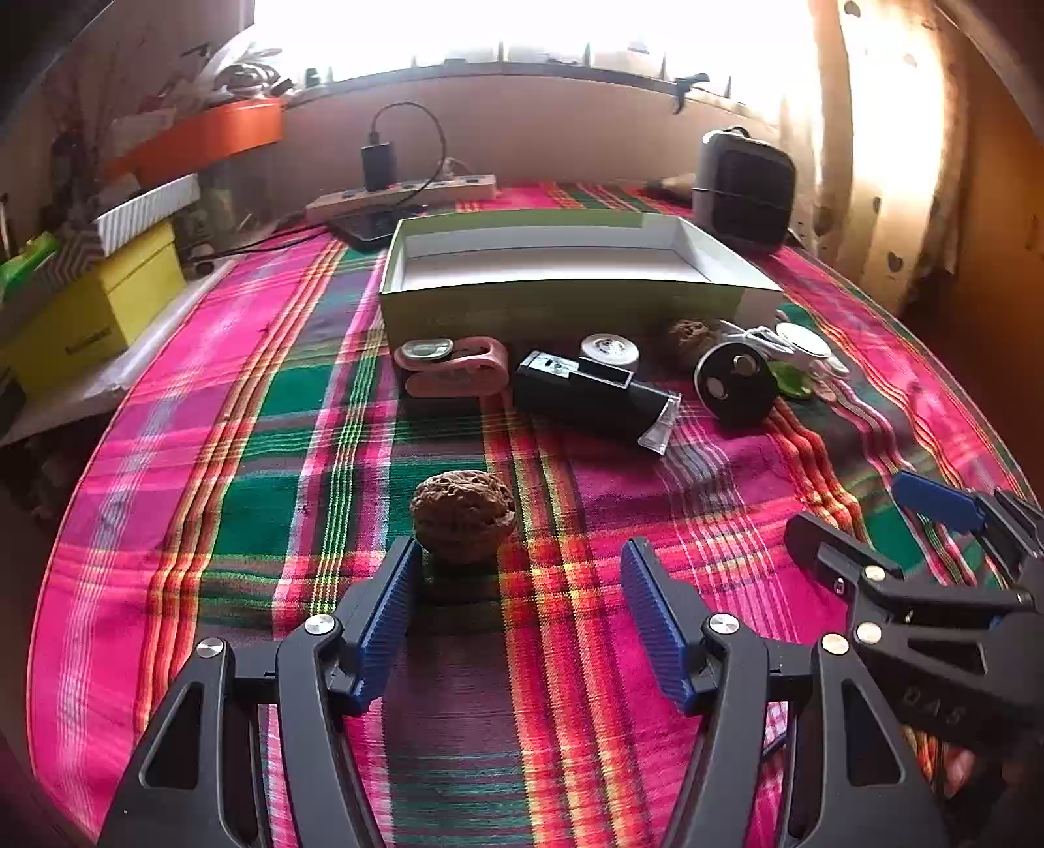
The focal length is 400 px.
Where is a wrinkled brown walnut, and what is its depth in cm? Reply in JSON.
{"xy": [462, 513], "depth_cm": 11.1}
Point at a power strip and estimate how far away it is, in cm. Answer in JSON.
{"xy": [480, 186], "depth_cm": 43.4}
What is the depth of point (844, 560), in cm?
9.5
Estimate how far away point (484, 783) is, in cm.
7.7
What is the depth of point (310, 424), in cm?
16.7
